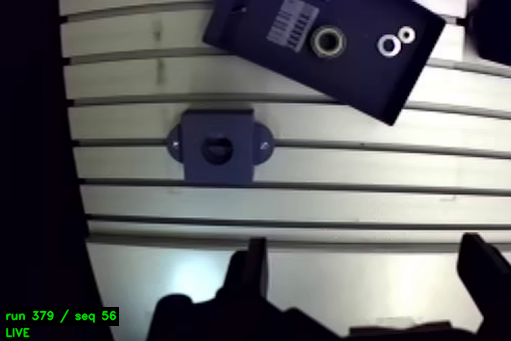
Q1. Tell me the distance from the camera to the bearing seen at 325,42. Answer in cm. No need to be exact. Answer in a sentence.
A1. Along the camera's viewing axis, the bearing seen at 325,42 is 38 centimetres out.

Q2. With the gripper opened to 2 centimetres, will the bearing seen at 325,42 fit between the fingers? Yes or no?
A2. no

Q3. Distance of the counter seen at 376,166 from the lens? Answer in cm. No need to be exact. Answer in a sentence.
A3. Looking through the camera, the counter seen at 376,166 is about 44 centimetres away.

